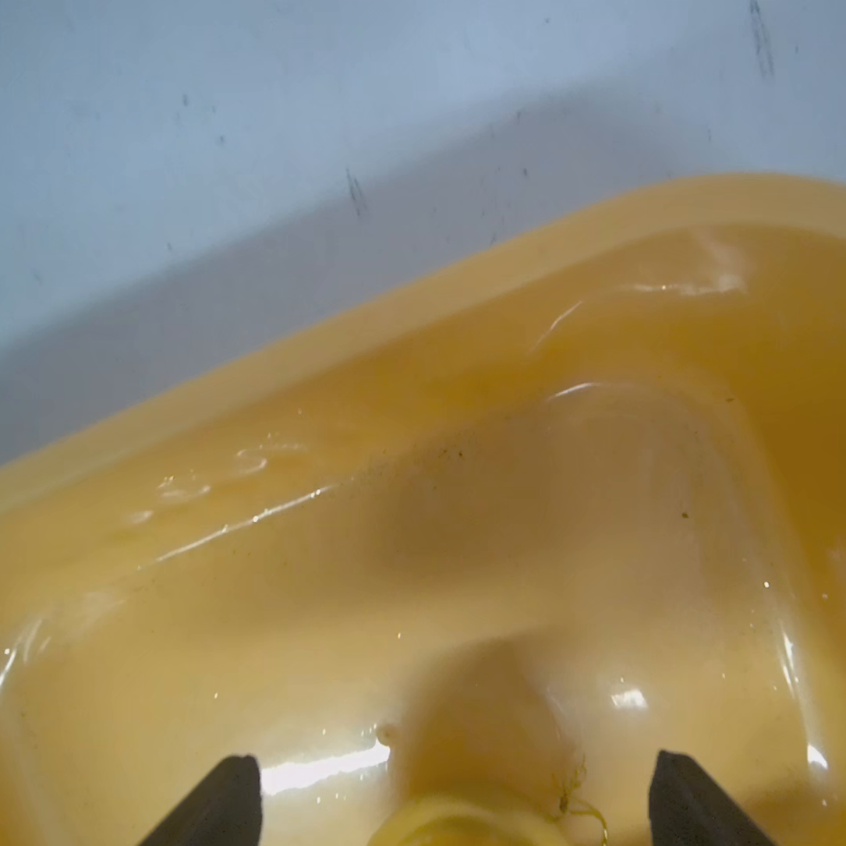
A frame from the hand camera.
<question>Work out how far the gripper fingertips are from the shallow yellow plastic tray near (687, 482).
a. 0.496 meters b. 0.156 meters c. 0.278 meters d. 0.088 meters</question>
<answer>d</answer>
